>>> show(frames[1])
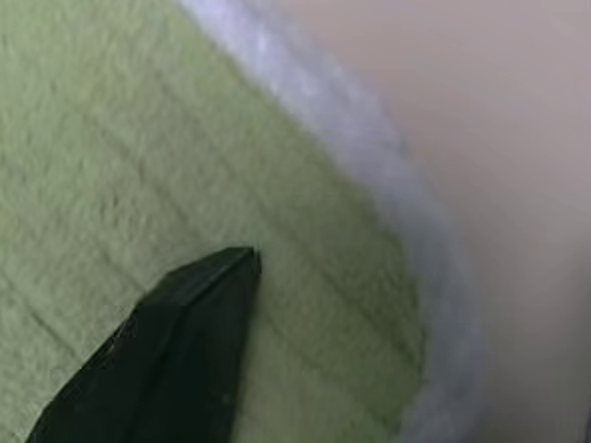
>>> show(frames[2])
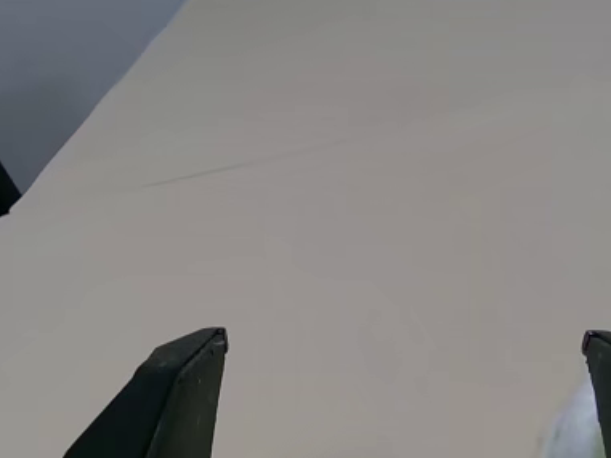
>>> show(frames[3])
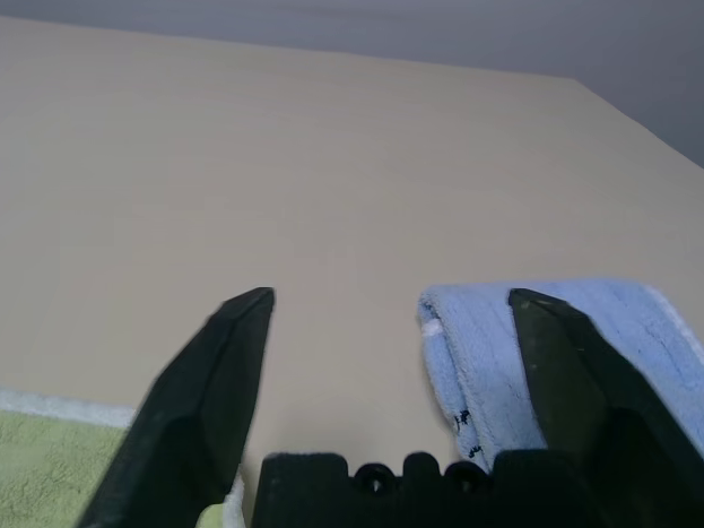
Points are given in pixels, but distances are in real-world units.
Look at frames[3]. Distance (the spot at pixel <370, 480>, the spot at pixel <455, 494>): 1.3 cm
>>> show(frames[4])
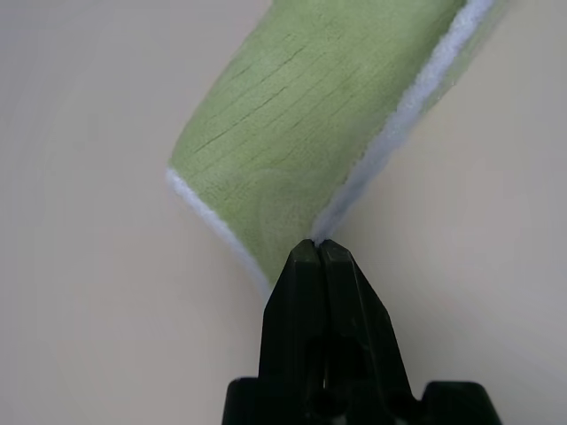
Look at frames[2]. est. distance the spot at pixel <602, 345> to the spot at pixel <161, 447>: 7.7 cm
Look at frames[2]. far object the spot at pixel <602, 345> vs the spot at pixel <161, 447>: the spot at pixel <602, 345>
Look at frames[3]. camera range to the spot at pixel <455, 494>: 6.5 cm
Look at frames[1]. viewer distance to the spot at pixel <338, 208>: 15.1 cm
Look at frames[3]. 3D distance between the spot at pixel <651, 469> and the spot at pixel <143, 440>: 8.0 cm
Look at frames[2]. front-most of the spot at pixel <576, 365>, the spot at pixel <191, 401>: the spot at pixel <191, 401>
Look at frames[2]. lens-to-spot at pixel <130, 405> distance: 9.0 cm
